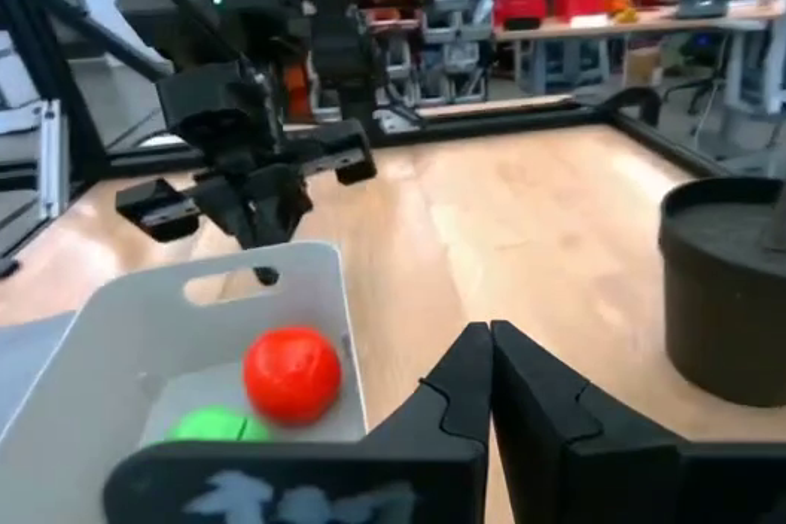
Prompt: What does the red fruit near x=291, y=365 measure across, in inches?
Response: 2.0

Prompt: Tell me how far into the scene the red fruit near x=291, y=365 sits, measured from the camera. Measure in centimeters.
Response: 25.1

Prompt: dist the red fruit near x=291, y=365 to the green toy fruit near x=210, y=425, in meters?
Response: 0.048

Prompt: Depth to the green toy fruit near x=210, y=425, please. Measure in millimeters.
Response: 215

